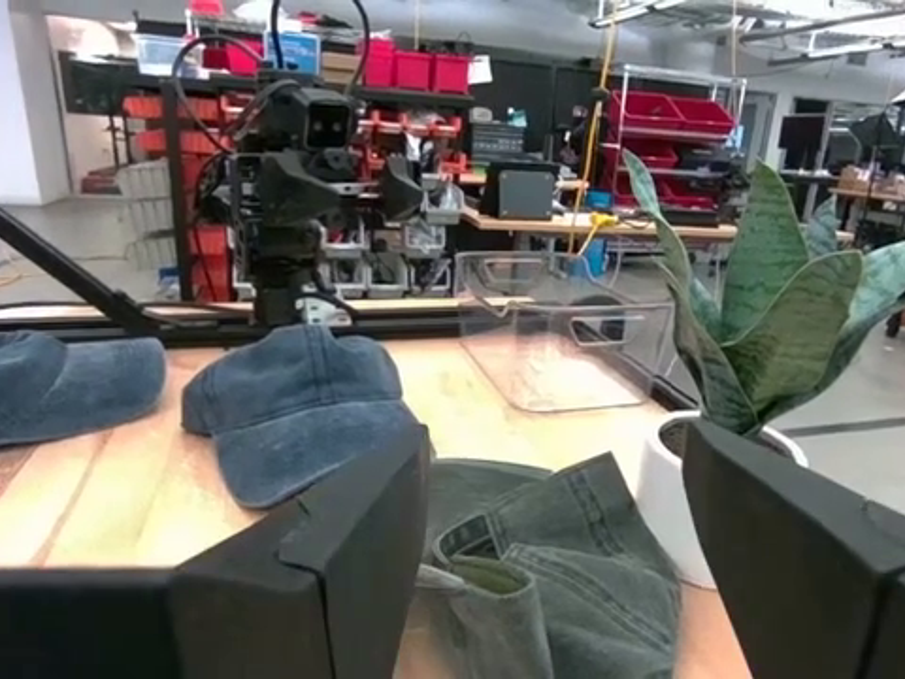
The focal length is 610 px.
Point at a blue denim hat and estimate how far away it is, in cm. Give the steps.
Location: (295, 404)
Edges: (217, 446), (390, 358)
Span in pixels = sqrt((390 - 217)^2 + (446 - 358)^2) = 194 px
True span: about 14.7 cm
Depth = focal length * true span / span in pixels = 610 * 14.7 / 194 = 46.2 cm
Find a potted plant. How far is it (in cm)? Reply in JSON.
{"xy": [768, 342], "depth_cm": 29.5}
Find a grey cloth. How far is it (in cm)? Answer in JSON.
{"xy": [534, 610], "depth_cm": 22.7}
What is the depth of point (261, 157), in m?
0.495
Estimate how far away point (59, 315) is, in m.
0.693
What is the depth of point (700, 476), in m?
0.097
